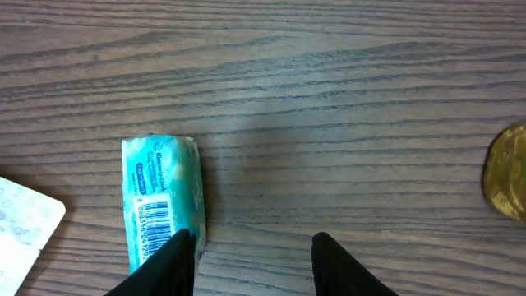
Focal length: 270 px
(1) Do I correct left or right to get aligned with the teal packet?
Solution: left
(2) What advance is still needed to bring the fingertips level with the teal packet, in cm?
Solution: about 3.3 cm
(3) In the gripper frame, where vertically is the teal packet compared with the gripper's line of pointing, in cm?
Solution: 1.4 cm up
